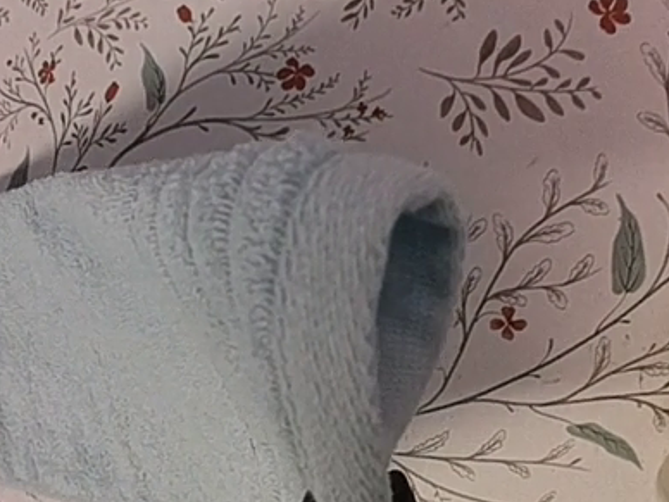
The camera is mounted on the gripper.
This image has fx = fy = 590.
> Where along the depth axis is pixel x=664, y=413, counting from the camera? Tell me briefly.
I'd say 7.5 inches.
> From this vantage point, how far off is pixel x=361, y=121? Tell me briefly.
About 8.7 inches.
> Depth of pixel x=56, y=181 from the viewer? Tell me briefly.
Looks like 9.3 inches.
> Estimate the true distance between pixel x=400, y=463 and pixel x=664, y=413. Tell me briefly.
Approximately 4.1 inches.
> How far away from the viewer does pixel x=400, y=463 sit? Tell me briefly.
I'd say 8.7 inches.
